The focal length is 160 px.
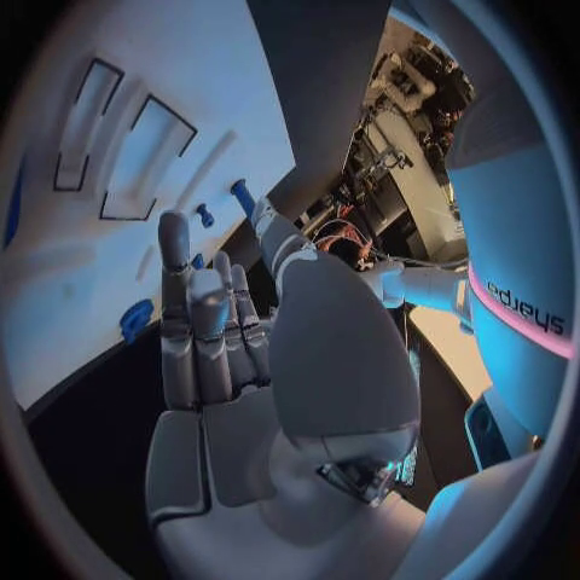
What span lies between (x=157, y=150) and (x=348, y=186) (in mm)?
627

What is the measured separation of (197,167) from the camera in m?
0.114

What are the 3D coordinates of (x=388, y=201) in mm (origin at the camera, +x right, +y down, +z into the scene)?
(906, -621, 1171)

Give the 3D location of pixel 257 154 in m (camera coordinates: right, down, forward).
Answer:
(-0.033, -0.128, 0.164)

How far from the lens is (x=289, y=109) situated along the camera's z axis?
133 mm

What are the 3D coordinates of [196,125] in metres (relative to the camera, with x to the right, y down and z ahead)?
(-0.065, -0.096, 0.084)

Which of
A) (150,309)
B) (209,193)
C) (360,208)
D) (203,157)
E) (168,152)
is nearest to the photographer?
(168,152)

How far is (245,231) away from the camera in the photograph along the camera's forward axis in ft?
1.168

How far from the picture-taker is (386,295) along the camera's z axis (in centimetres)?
41.3

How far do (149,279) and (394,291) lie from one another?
546mm

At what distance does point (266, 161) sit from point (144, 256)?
0.177 meters

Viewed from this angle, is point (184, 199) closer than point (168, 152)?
No

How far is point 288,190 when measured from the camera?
33.2 centimetres

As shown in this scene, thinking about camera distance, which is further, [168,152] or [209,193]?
[209,193]

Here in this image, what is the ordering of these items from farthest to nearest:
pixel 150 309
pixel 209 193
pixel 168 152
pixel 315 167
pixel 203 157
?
pixel 315 167 > pixel 150 309 > pixel 209 193 > pixel 203 157 > pixel 168 152

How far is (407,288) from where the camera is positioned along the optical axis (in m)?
0.371

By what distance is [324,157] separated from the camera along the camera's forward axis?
0.313m

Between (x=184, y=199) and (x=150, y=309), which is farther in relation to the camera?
(x=150, y=309)

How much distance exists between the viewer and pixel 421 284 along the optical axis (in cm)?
33.8

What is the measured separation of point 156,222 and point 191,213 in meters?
0.040

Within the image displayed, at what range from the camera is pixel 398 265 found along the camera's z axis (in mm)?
399

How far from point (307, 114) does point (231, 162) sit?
0.111 m

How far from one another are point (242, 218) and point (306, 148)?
0.489 ft
